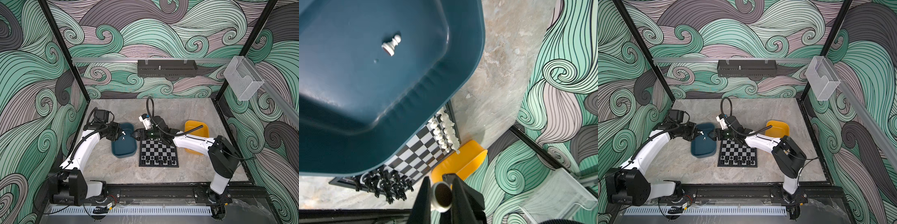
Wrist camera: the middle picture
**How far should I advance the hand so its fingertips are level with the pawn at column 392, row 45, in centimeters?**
12.5

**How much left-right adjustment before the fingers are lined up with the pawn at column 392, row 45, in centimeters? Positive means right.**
-5.6

